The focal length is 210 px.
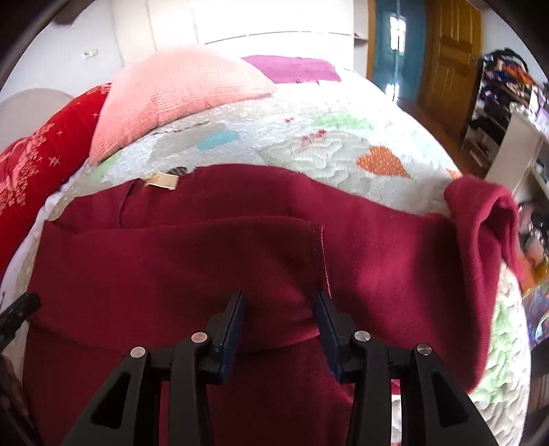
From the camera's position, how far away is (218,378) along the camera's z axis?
64 millimetres

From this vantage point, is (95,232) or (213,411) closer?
(213,411)

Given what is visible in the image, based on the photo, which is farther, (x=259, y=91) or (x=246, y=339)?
(x=259, y=91)

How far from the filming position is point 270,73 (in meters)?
0.460

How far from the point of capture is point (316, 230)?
0.132 m

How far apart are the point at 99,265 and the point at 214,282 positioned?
12.2 centimetres

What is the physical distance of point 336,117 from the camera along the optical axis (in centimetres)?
27.2

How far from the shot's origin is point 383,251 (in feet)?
0.412

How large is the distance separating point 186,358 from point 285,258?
0.269 feet

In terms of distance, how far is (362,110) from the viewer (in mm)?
291

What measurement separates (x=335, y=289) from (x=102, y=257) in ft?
0.643

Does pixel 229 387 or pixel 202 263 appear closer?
pixel 229 387

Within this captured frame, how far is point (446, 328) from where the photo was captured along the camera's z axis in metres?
0.097

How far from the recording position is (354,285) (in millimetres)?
120

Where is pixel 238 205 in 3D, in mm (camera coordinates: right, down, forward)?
(-30, -32, 173)

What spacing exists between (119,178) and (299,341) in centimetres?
33.8

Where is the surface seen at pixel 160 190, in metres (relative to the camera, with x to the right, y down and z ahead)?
(-0.128, -0.059, 0.206)

